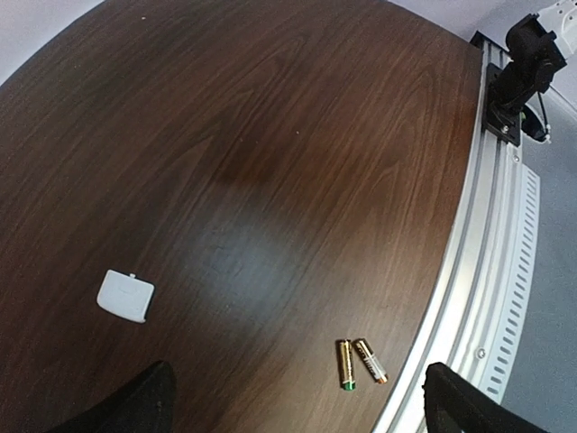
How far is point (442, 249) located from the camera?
0.286m

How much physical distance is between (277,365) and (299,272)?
0.268ft

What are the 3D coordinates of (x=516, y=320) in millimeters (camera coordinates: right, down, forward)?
(242, 104, 262)

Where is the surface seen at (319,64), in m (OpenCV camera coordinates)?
(0.031, -0.213, 0.363)

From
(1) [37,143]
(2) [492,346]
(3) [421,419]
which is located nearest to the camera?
(3) [421,419]

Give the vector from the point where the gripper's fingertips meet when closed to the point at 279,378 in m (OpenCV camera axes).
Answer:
(-0.015, 0.071, 0.132)

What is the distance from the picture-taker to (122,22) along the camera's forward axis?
371 millimetres

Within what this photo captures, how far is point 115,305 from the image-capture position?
224 millimetres

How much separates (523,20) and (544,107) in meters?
0.224

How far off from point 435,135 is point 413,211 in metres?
0.121

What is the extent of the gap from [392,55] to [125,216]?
42.0 centimetres

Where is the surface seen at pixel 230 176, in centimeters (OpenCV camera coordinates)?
(-6.4, -4.8, 28.6)

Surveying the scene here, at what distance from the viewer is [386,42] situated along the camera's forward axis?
0.407 meters

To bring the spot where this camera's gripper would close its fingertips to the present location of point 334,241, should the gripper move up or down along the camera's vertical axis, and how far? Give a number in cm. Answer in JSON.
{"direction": "up", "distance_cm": 3.9}

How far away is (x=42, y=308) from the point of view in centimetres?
21.4

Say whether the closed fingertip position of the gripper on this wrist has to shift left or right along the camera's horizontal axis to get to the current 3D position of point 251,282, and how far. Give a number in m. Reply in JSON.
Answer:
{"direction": "left", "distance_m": 0.039}

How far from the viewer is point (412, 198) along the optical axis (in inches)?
11.92

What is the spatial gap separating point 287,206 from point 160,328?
0.519 ft

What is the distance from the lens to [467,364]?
242 millimetres

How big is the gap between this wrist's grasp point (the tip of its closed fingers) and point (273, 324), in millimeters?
152

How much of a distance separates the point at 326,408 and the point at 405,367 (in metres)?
0.078

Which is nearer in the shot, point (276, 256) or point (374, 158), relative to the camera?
point (276, 256)

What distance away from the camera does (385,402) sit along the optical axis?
0.739 feet

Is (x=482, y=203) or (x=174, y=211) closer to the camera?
(x=174, y=211)

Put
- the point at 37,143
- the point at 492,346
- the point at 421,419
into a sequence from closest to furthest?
the point at 421,419
the point at 492,346
the point at 37,143

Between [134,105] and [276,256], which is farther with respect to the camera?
[134,105]

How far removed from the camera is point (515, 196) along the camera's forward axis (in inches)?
12.77
